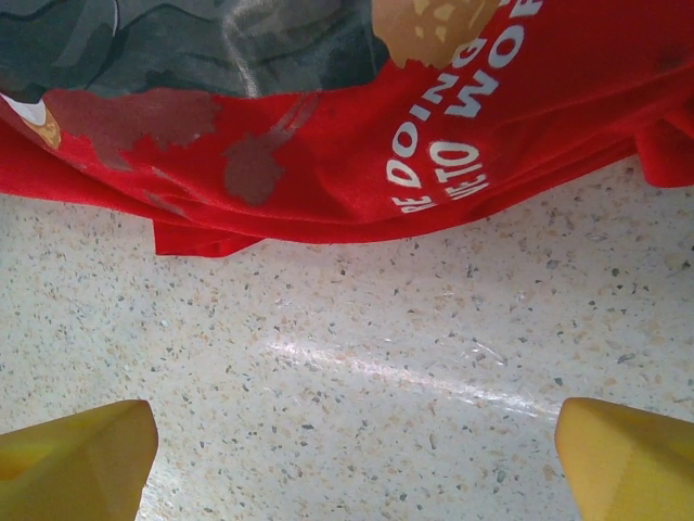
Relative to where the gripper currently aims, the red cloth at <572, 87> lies 4 centimetres to the right and 7 centimetres up.
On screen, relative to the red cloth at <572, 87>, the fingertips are lower.
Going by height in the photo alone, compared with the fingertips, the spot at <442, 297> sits higher.
